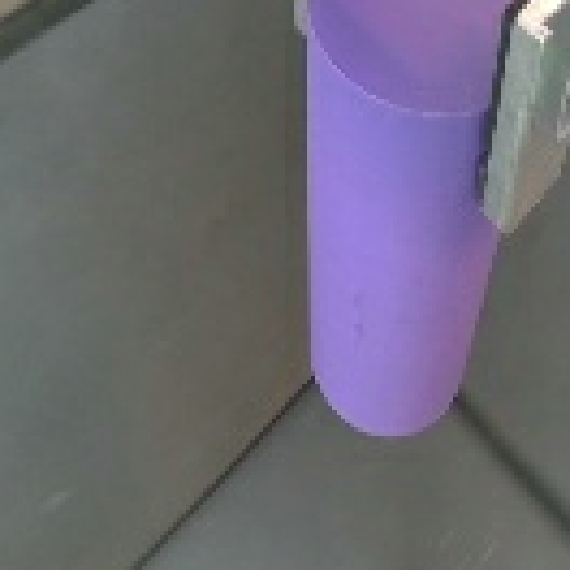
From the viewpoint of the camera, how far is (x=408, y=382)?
19.8cm

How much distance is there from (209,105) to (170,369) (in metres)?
0.11

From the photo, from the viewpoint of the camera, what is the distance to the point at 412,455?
16.09 inches

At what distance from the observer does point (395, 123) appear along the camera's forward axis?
13.0 centimetres

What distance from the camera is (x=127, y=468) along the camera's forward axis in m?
0.39

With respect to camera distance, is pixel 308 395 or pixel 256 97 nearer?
pixel 256 97

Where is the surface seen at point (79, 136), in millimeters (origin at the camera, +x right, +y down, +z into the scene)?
(-106, -59, 367)

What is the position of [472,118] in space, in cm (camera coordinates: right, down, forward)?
(3.7, -2.4, 12.8)

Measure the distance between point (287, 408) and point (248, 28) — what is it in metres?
0.18

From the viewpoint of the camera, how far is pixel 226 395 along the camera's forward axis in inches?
16.10

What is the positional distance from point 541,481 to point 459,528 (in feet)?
0.17

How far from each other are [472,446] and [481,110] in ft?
1.00

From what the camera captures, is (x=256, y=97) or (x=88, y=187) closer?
(x=88, y=187)

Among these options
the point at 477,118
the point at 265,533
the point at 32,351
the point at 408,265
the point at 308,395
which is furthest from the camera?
the point at 308,395

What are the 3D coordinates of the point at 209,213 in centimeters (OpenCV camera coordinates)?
(-4.2, -3.1, 39.7)

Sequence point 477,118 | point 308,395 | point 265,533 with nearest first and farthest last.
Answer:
point 477,118 < point 265,533 < point 308,395

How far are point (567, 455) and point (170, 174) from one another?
25.3 cm

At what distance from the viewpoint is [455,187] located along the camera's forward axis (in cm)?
14.4

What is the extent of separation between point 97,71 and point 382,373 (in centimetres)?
23.7

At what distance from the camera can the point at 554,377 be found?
374 millimetres

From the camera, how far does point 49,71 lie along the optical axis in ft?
1.18

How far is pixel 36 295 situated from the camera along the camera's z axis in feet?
1.20
